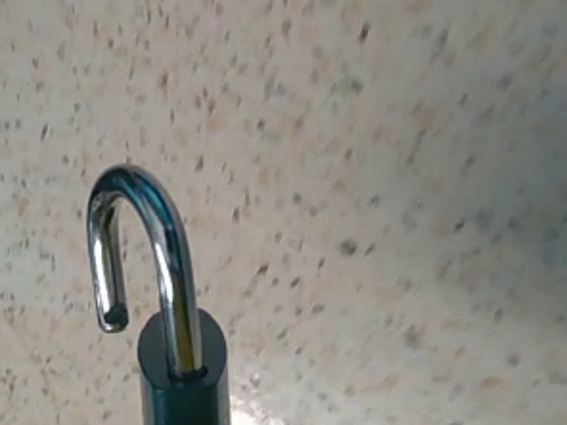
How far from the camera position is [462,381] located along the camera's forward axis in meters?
0.161

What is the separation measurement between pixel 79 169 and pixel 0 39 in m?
0.056

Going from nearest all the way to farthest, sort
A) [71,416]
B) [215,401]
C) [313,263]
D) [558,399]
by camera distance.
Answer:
[215,401] → [558,399] → [313,263] → [71,416]

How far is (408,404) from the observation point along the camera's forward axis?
0.166m

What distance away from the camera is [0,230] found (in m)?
0.231

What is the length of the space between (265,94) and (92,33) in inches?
2.43

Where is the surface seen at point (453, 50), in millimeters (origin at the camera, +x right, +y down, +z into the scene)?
(35, -34, 162)

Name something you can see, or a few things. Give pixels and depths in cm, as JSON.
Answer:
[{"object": "padlock", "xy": [184, 391], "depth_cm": 8.9}]

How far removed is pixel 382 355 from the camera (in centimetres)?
16.9

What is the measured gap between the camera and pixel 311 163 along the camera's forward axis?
17.8cm

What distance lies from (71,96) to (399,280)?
0.365 feet

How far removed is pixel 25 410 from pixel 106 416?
3.4 centimetres

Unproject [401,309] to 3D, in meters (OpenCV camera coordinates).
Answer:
(0.025, 0.021, 0.168)

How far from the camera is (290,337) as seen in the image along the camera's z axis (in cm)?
18.1

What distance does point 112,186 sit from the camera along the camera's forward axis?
95mm

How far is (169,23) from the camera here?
19.8cm

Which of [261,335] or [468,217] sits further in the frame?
[261,335]

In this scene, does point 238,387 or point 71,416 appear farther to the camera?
point 71,416
